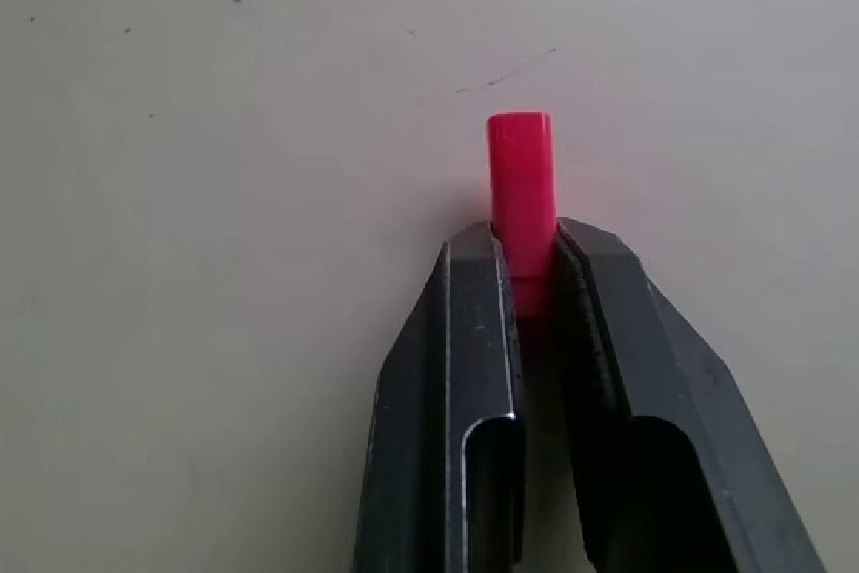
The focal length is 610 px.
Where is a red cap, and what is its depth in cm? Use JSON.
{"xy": [522, 174], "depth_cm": 9.2}
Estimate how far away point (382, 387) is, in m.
0.067
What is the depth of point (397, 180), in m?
0.118
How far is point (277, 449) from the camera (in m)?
0.098
